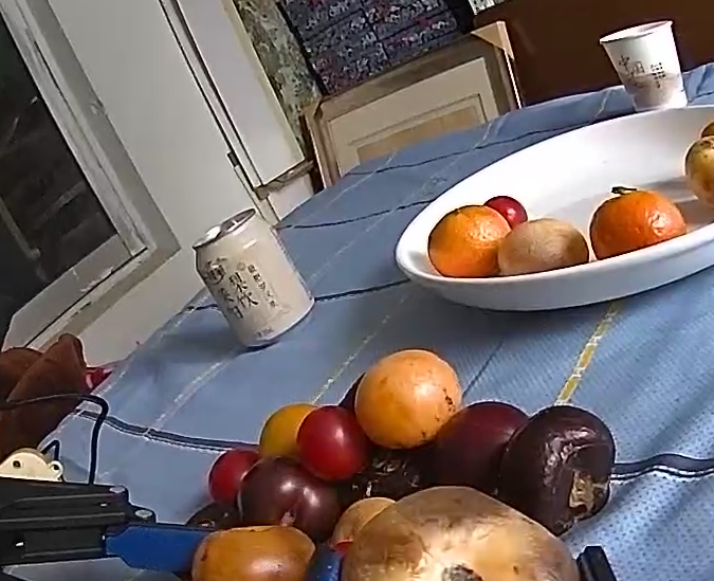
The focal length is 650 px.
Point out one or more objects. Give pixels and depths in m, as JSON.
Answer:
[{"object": "white dish", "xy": [646, 267], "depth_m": 0.252}]

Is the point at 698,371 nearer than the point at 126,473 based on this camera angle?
Yes

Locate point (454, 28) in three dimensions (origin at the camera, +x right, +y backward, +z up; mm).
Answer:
(231, -1615, 699)

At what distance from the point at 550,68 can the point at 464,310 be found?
1258 millimetres

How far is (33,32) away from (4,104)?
200 millimetres

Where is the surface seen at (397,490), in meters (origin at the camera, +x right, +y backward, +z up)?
(0.014, -0.225, -0.071)

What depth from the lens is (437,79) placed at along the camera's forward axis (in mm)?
1560

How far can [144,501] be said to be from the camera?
1.174 ft

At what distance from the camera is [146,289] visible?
1564mm

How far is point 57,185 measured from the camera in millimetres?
1523

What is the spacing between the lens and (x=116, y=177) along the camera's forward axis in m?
1.606

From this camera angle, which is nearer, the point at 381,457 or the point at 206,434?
the point at 381,457

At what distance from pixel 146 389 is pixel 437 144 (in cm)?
50.3

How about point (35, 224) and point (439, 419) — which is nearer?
point (439, 419)

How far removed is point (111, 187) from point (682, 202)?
4.966ft

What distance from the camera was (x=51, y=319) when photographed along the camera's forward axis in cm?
146.0

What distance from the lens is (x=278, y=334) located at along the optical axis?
1.559 feet

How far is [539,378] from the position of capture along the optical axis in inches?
10.67
